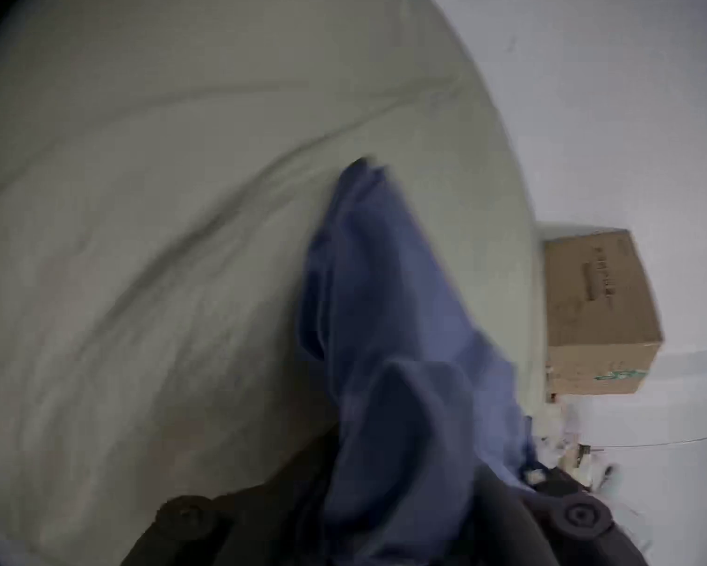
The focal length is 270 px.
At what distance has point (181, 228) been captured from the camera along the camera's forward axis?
0.062m

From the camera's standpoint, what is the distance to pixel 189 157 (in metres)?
0.063

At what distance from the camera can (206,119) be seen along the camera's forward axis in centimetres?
6.5

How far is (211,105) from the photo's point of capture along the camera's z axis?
6.4 centimetres

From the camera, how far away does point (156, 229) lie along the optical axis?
0.186 ft

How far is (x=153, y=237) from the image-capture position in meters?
0.056
